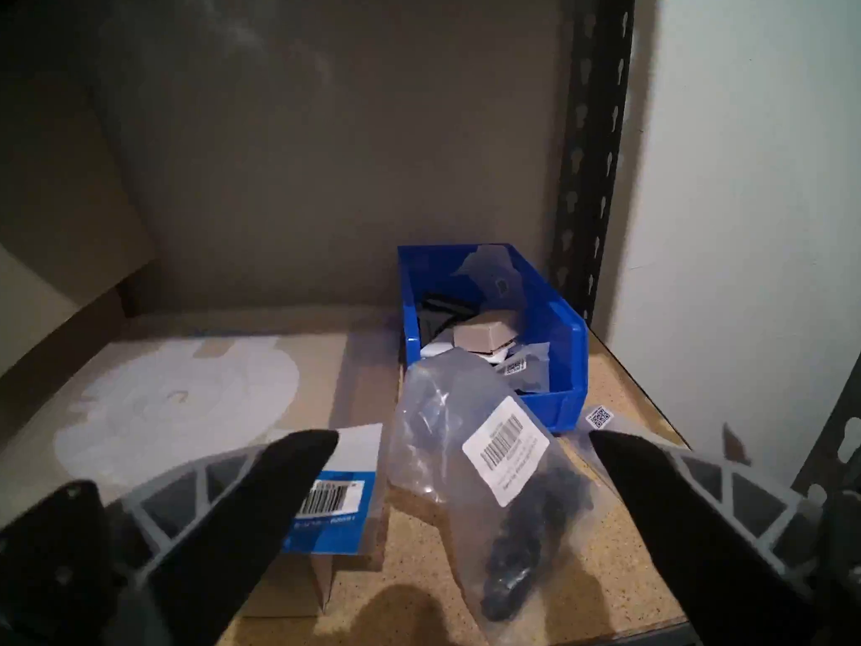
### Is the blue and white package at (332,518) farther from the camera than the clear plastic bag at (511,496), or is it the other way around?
The clear plastic bag.

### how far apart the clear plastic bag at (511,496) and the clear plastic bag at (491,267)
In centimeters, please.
~21.1 cm

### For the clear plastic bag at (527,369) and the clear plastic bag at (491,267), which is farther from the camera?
The clear plastic bag at (491,267) is deeper.

